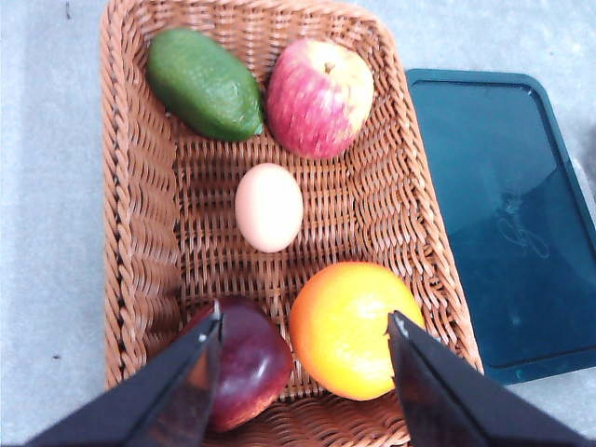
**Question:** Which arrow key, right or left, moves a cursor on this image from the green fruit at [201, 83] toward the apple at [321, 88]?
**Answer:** right

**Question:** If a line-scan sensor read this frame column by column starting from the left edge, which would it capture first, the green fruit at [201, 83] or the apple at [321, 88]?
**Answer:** the green fruit

